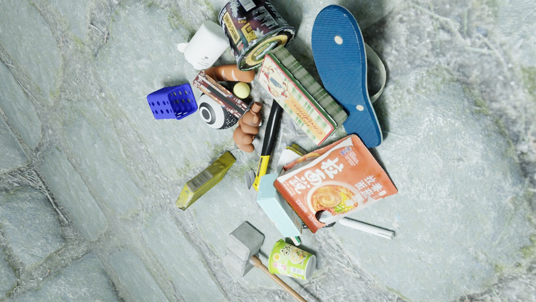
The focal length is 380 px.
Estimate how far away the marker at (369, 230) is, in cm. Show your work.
Opposite edges: (339, 219), (394, 236)
Real size parallel to the image plane ≈ 13.3 cm
Size in pixels = sqrt((394 - 339)^2 + (236 - 219)^2) = 58 px
Distance from the camera = focal length * real size / size in pixels = 380 * 13.3 / 58 = 87.1 cm
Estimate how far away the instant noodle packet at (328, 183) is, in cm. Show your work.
Opposite edges: (288, 203), (376, 160)
Real size parallel to the image plane ≈ 21.7 cm
Size in pixels = sqrt((376 - 288)^2 + (203 - 160)^2) = 98 px
Distance from the camera = focal length * real size / size in pixels = 380 * 21.7 / 98 = 84.1 cm
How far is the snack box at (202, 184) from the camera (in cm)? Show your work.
Opposite edges: (175, 204), (234, 156)
Real size parallel to the image plane ≈ 21.3 cm
Size in pixels = sqrt((234 - 175)^2 + (204 - 156)^2) = 76 px
Distance from the camera = focal length * real size / size in pixels = 380 * 21.3 / 76 = 106.5 cm
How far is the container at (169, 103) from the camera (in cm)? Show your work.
Opposite edges: (151, 111), (194, 95)
Real size parallel to the image plane ≈ 13.0 cm
Size in pixels = sqrt((194 - 151)^2 + (111 - 95)^2) = 46 px
Distance from the camera = focal length * real size / size in pixels = 380 * 13.0 / 46 = 107.4 cm
